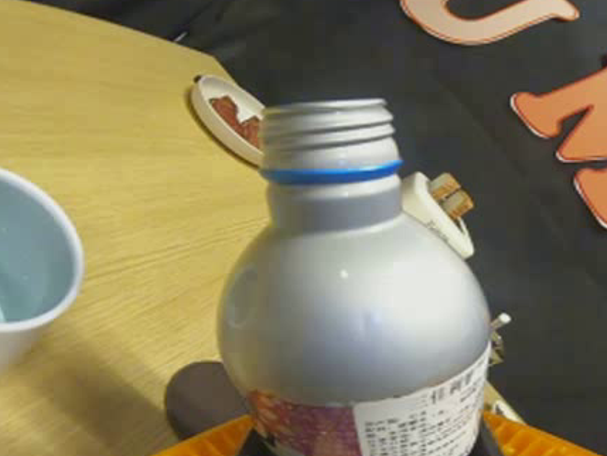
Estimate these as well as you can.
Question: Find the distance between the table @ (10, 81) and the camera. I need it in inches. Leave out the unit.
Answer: 12.8

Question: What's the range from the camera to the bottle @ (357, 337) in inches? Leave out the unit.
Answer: 3.5

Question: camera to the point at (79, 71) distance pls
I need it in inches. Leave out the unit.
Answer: 18.1

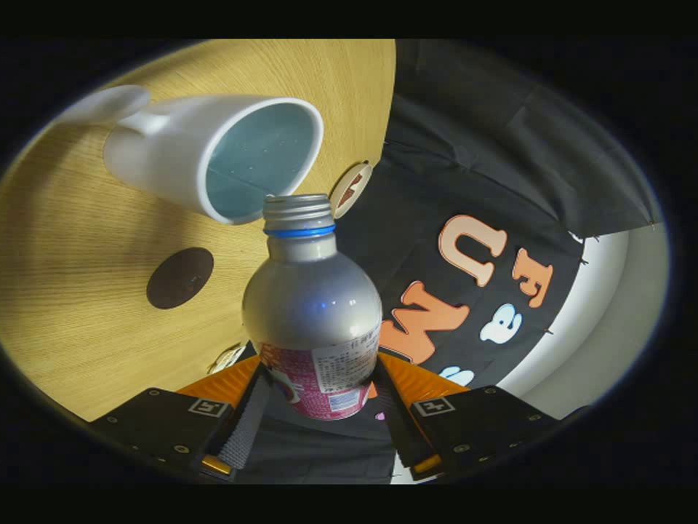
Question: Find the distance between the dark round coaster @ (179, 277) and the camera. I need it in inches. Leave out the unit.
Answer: 9.6

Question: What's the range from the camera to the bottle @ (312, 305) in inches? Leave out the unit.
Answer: 3.6

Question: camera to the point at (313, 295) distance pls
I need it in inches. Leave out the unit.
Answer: 3.6

